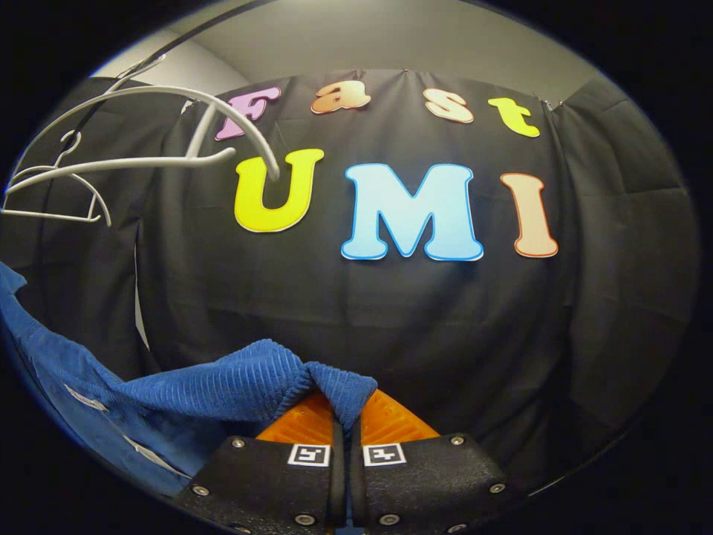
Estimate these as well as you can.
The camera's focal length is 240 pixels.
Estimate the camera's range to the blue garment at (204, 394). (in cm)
9.5 cm.
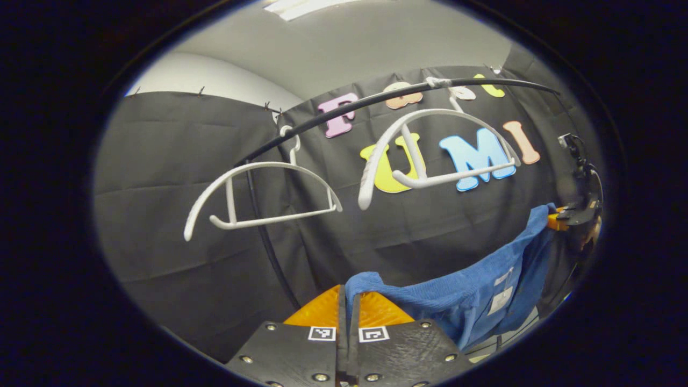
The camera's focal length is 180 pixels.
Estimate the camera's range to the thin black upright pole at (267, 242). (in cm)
37.3 cm.
